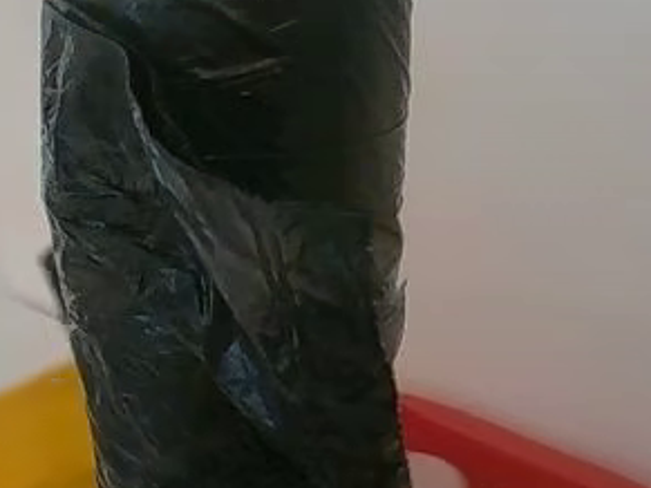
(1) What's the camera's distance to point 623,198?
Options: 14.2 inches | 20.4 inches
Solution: 14.2 inches
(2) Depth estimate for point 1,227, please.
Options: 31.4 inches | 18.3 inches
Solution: 31.4 inches
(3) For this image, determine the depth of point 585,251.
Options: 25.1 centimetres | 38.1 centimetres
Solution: 38.1 centimetres
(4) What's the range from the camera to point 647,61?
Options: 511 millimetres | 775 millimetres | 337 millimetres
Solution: 337 millimetres
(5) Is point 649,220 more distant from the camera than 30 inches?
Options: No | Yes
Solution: No
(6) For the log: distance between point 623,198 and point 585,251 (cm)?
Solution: 3.0 centimetres.
